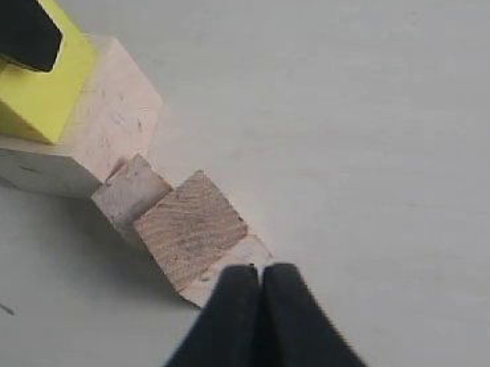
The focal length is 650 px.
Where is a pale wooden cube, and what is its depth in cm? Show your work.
Pixel: (114, 118)
Endpoints: (2, 177), (146, 78)
Apparent span = √((146 - 2)² + (177 - 78)²) = 175 px
Actual span ≈ 11.1 cm
Distance from the camera = focal length × actual span / apparent span = 650 × 11.1 / 175 = 41.2 cm
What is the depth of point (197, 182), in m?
0.354
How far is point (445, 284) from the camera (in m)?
0.348
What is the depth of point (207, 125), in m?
0.430
